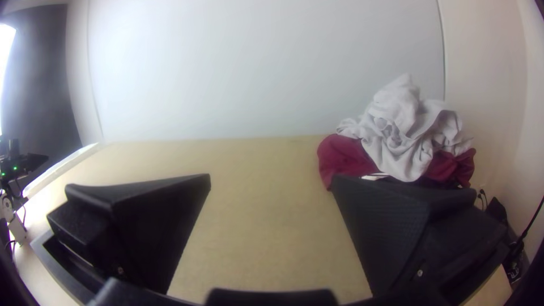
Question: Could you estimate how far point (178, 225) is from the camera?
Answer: 6.9 centimeters.

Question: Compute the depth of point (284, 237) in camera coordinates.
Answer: 23.3 centimeters.

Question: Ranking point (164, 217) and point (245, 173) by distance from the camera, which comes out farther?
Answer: Point (245, 173).

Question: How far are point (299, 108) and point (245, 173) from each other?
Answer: 33.5 centimeters.

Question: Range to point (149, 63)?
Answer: 70.6 centimeters.

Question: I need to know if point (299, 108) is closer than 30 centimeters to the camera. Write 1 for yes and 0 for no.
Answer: 0

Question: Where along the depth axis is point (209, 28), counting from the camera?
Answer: 61.3 centimeters.

